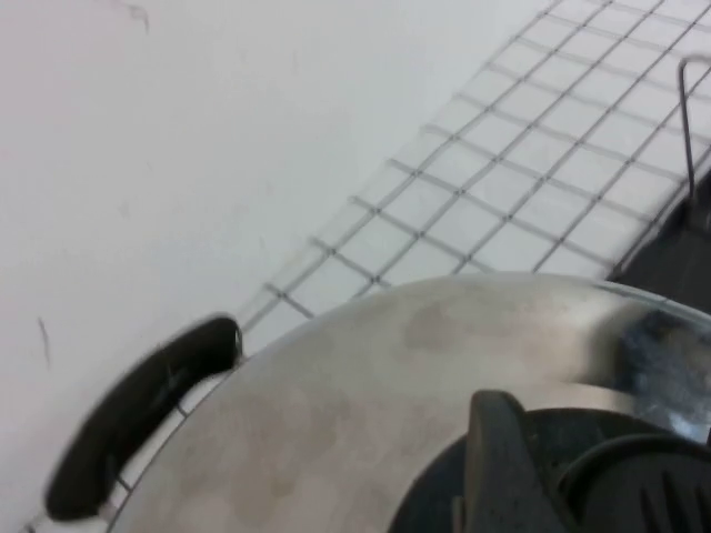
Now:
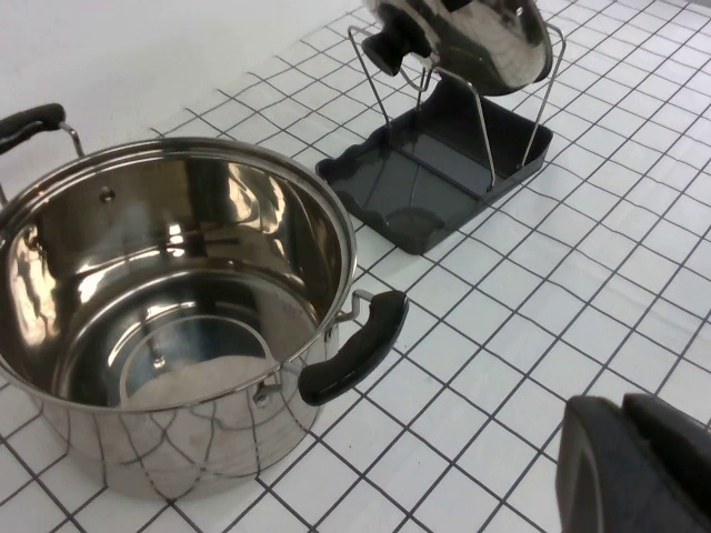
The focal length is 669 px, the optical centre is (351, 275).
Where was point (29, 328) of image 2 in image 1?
out of view
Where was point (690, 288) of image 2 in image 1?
out of view
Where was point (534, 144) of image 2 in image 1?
out of view
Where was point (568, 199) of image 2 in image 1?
out of view
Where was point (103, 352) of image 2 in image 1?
out of view
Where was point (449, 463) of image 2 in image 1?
out of view
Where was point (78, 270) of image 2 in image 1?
out of view
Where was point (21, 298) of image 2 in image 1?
out of view
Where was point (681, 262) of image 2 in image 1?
out of view
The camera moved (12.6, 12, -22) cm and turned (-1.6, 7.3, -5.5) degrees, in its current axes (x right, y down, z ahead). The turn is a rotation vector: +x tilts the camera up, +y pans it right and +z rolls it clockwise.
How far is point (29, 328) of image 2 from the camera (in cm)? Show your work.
Same point in image 1: out of view, so can't triangulate
Depth by eye ~ 45.0 cm
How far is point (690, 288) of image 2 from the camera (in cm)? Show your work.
Same point in image 1: out of view, so can't triangulate
Depth by eye ~ 60.0 cm
